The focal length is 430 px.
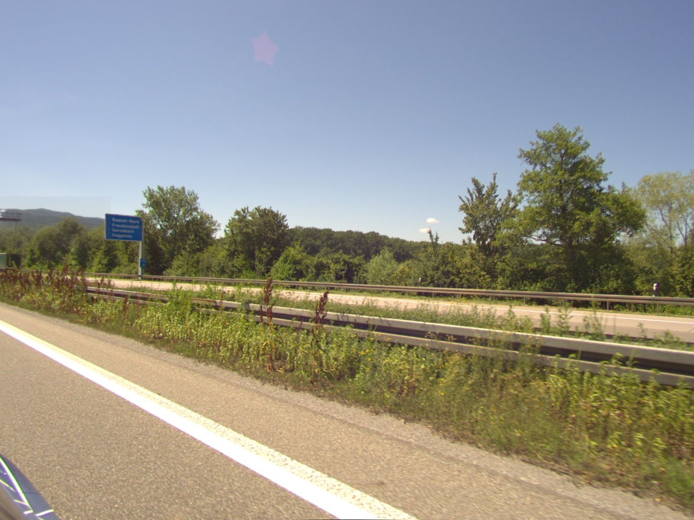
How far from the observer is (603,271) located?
73.0ft

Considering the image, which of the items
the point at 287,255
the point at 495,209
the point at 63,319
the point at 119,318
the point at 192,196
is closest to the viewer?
the point at 119,318

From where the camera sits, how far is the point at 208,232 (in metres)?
64.6

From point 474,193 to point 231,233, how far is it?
28866mm

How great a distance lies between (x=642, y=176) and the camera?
26.9 meters

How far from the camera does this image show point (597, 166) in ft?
83.3

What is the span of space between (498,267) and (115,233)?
2059 inches

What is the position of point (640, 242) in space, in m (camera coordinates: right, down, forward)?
(18.11, -1.04, 26.38)

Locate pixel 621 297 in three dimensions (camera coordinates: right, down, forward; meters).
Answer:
(12.54, 1.64, 19.61)

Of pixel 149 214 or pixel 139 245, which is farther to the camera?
pixel 139 245

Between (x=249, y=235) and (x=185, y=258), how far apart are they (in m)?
17.2

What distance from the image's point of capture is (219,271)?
51.8 metres

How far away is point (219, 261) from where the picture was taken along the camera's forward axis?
52625mm

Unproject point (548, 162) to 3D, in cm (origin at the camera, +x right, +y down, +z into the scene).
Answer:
(1175, -551, 2496)

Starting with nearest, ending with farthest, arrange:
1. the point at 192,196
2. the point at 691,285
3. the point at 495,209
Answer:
the point at 691,285 → the point at 495,209 → the point at 192,196

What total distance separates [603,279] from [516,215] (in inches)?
351

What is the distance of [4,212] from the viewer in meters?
51.9

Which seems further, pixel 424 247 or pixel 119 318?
pixel 424 247

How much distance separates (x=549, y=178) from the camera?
23620 millimetres

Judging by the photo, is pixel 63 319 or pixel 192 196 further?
pixel 192 196

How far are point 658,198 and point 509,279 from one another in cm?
964

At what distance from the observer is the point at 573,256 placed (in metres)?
24.5

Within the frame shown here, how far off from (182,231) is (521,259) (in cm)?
5169
